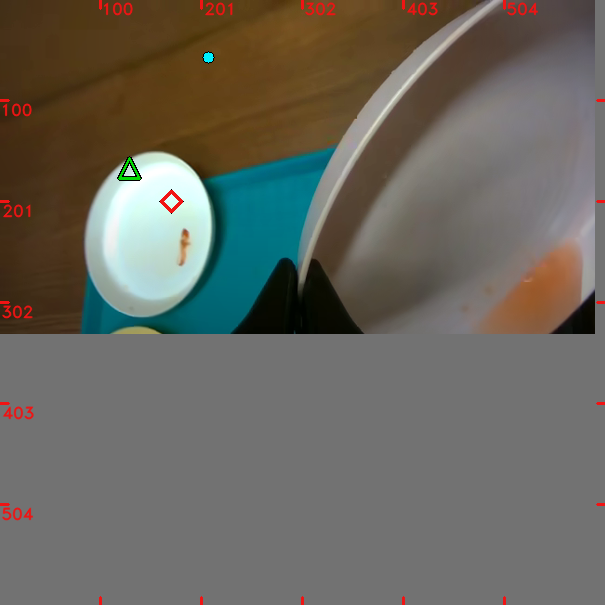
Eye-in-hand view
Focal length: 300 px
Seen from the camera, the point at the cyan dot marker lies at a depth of 44.3cm.
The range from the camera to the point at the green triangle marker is 38.0cm.
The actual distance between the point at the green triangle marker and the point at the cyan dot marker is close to 19.4cm.
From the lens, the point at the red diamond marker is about 37.0cm away.
